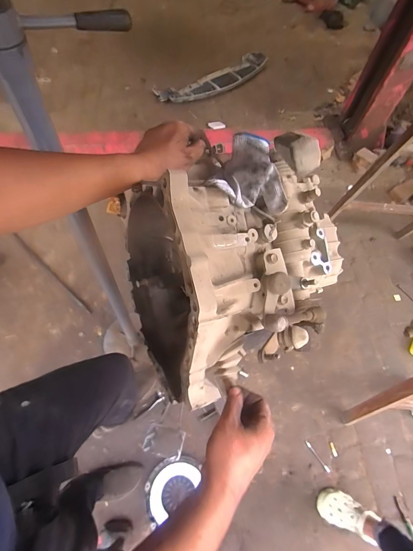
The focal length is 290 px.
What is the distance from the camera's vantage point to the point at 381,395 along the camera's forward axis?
101.7 centimetres

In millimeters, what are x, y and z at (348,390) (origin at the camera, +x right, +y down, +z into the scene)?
(631, 508, 1275)

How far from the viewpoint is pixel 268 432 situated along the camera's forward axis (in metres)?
0.379

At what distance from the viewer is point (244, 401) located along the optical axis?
0.431m

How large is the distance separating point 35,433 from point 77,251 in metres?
1.143

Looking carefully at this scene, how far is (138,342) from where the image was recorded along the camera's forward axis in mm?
1368

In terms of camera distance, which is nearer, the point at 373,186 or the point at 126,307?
the point at 126,307

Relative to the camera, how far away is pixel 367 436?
47.53 inches

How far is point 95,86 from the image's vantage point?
89.46 inches

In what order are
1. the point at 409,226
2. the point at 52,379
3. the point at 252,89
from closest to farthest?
1. the point at 52,379
2. the point at 409,226
3. the point at 252,89

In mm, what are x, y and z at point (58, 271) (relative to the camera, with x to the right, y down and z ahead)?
(-777, -20, 1512)

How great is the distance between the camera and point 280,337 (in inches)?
17.32

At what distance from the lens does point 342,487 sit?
3.655 ft

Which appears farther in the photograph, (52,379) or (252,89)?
(252,89)

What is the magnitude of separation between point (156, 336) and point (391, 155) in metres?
1.149

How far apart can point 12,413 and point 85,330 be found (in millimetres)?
929

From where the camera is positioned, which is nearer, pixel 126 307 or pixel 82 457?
pixel 82 457

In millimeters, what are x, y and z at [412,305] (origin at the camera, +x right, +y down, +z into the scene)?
(1069, 153, 1488)

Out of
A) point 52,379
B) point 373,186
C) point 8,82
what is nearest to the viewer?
point 8,82

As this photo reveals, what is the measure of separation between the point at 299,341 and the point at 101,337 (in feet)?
3.891

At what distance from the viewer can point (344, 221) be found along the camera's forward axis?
1.719 metres

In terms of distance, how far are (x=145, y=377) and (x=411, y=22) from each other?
220.3cm

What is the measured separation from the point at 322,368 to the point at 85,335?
113.7 centimetres
